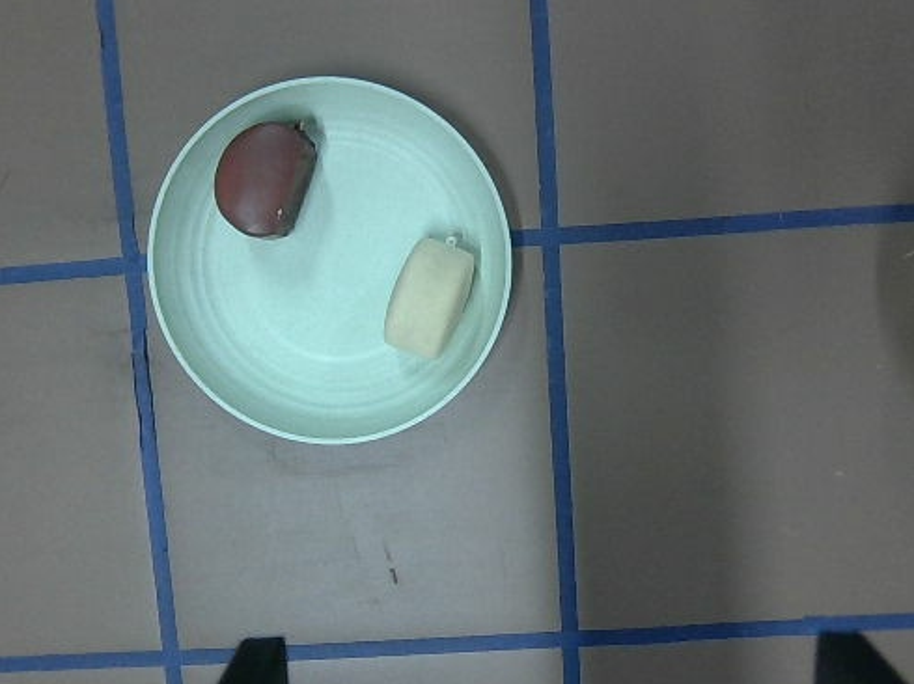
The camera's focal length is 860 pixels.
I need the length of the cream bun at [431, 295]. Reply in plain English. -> My estimate is 7.2cm.
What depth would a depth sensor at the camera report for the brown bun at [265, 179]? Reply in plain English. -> 45.3cm or so.
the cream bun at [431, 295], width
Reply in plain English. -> I'd estimate 4.0cm.
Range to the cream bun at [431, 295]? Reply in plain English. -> Roughly 45.6cm.
